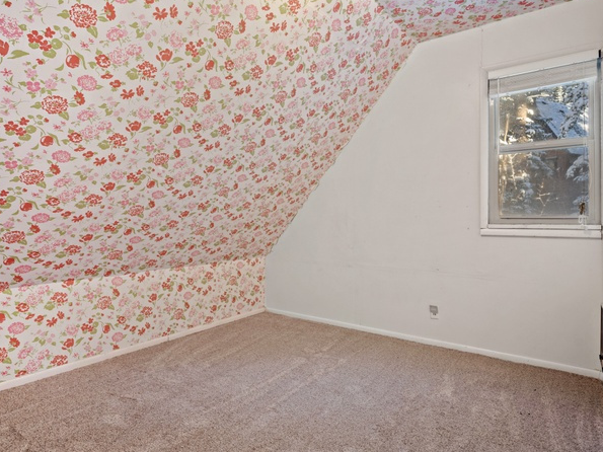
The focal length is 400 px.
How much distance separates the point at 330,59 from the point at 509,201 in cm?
156

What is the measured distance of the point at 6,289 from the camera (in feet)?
7.83

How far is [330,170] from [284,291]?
4.22 ft

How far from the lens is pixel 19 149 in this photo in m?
1.75

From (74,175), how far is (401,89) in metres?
2.35

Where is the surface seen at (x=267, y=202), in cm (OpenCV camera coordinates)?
(-29, -20, 332)

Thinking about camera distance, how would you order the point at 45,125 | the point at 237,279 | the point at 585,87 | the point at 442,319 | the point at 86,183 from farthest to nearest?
the point at 237,279 > the point at 442,319 > the point at 585,87 > the point at 86,183 > the point at 45,125

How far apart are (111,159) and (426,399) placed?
2101 mm

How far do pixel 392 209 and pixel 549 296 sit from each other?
4.00ft

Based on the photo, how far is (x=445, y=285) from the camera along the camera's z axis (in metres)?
2.96

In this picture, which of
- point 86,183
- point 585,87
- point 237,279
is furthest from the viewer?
point 237,279

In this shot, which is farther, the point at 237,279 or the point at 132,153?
the point at 237,279

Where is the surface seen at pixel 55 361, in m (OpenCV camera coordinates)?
(-1.60, 0.88, 2.60)

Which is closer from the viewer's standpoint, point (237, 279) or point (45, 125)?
point (45, 125)

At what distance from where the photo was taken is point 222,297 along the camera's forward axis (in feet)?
12.0

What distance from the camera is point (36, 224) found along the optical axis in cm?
214

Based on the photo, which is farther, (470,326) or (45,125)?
(470,326)

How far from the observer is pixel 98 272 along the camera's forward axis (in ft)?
9.06

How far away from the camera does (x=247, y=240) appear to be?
362 centimetres

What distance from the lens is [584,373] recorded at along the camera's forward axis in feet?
7.96

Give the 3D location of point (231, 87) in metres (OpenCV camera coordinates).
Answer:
(-0.39, -0.76, 2.20)

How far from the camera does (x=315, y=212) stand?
3.70 meters

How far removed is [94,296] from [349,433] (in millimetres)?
1961
